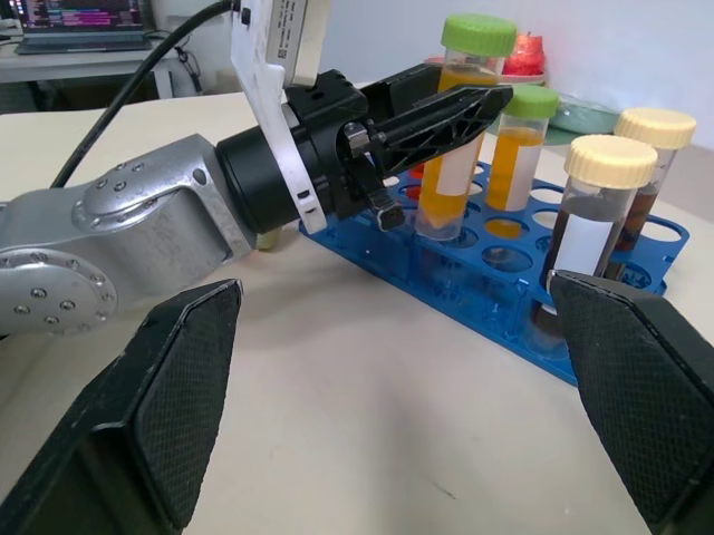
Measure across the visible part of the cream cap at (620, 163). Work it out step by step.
Actual span ≈ 3.2 cm
Endpoints: (568, 155), (653, 169)
Span in the image = √((653 − 568)² + (169 − 155)²) = 86 px
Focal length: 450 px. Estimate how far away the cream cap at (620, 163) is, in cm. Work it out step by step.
Depth = focal length × actual span ÷ span in the image = 450 × 3.2 ÷ 86 = 16.7 cm
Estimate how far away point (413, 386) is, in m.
0.22
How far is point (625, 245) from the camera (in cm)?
25.8
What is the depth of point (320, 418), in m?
0.20
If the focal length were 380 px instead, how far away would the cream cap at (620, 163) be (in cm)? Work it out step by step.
Depth = focal length × actual span ÷ span in the image = 380 × 3.2 ÷ 86 = 14.1 cm
